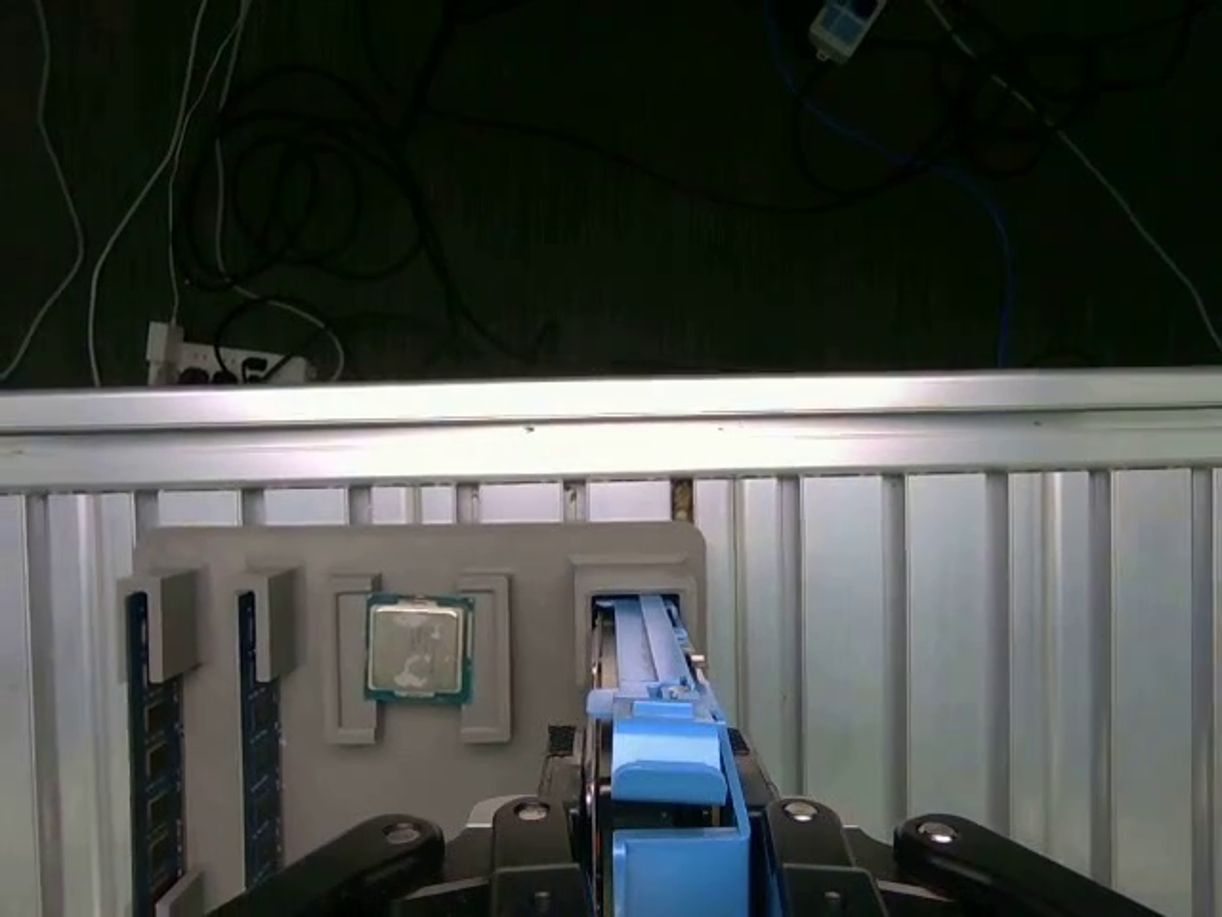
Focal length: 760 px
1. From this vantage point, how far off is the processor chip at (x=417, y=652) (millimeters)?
Its depth is about 261mm.
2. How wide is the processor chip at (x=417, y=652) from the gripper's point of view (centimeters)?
I'd estimate 3.6cm.
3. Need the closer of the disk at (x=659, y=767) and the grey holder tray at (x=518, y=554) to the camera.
The disk.
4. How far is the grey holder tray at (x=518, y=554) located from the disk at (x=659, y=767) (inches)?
I'd say 6.2in.
